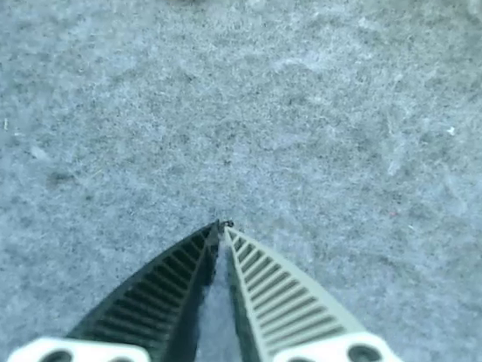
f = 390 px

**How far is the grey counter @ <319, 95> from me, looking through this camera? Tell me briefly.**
Approximately 13.7 cm.

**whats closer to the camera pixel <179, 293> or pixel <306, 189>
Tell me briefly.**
Going with pixel <179, 293>.

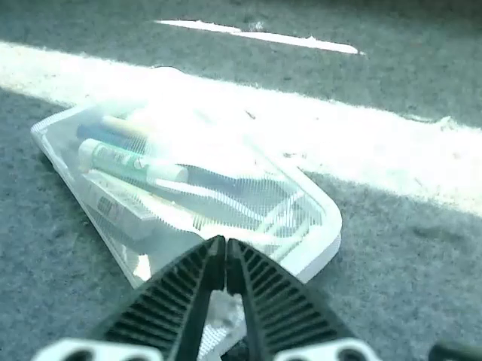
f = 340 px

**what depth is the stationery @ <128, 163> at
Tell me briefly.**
Close to 25.0 cm.

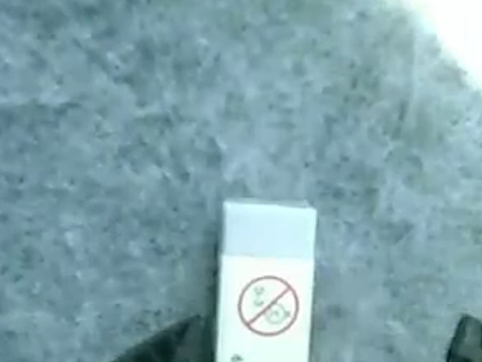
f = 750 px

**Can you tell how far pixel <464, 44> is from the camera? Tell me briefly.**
The camera is 13.9 cm from pixel <464, 44>.

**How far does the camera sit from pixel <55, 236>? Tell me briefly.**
Roughly 13.5 cm from the viewpoint.

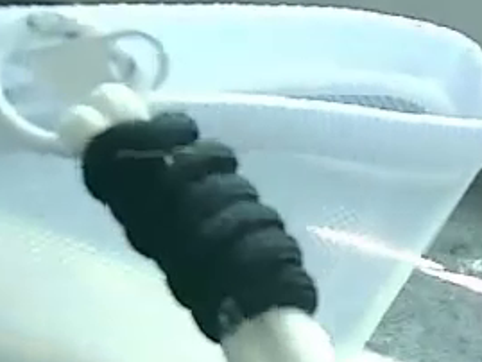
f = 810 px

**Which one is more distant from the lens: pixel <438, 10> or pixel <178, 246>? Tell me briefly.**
Pixel <438, 10> is farther.

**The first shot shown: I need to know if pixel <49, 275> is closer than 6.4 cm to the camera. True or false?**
False

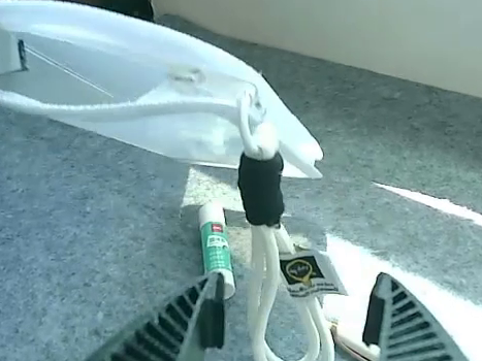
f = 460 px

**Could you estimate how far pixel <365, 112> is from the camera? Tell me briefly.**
Approximately 46.2 cm.

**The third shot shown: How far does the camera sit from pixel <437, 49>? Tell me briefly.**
The depth is 13.9 cm.

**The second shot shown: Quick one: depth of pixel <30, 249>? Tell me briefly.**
Roughly 23.0 cm.

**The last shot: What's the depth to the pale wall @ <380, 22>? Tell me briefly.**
Close to 48.6 cm.

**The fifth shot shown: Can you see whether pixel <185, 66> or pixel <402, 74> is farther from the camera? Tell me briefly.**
Pixel <402, 74> is farther.

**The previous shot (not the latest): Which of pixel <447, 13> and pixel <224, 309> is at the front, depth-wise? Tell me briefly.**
Should be pixel <224, 309>.

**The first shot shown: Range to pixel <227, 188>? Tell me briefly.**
Estimated at 13.8 cm.

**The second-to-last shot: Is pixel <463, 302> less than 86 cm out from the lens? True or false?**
True

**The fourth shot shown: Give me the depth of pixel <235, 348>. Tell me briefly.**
That's 9.7 cm.

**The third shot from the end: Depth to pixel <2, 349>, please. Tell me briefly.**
Close to 13.6 cm.

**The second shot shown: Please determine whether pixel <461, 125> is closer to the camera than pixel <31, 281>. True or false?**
False

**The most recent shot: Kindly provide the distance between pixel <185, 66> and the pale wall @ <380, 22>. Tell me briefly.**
Roughly 37.6 cm in a straight line.

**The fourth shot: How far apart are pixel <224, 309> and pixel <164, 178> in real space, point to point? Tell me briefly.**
Roughly 1.8 cm in a straight line.

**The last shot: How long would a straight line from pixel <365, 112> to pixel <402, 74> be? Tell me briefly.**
~8.0 cm

